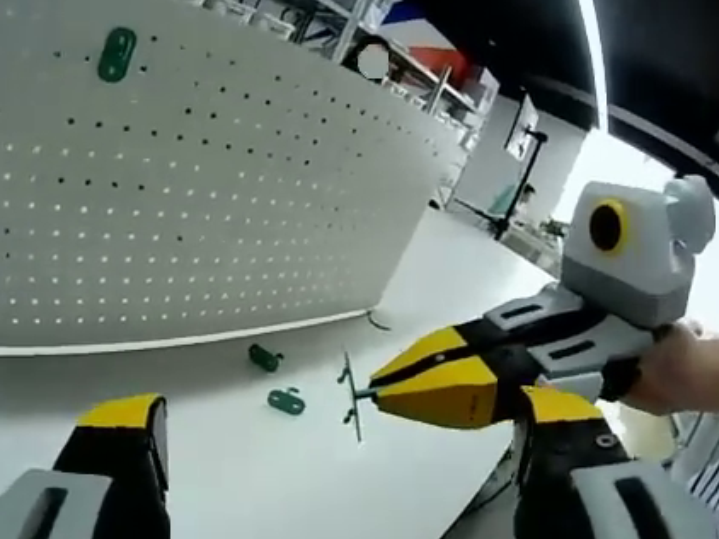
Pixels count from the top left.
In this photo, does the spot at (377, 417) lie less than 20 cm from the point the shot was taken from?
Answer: no
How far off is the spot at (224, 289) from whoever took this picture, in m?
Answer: I'd estimate 0.417 m.
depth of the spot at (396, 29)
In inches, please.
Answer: It's roughly 133.8 in from the lens.
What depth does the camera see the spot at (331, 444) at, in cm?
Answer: Estimated at 38.6 cm.
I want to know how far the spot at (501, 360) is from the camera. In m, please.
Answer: 0.141 m, roughly.
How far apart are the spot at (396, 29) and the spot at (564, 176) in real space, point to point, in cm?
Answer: They're about 321.2 cm apart.
